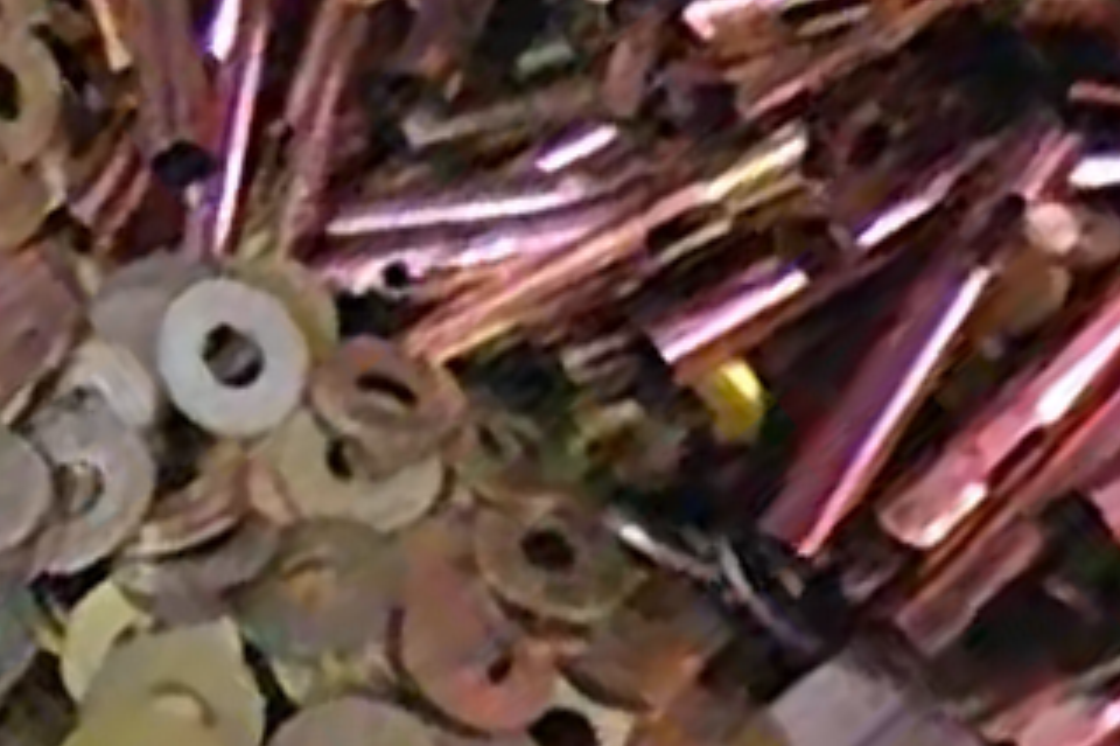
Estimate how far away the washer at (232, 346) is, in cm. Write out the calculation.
Edges: (232, 275), (232, 439)
Real size ≈ 2.5 cm
Size in pixels = 439 − 275 = 164 px
Focal length ≈ 2370 px
Distance = focal length × real size ÷ size in pixels = 2370 × 2.5 ÷ 164 = 36.1 cm
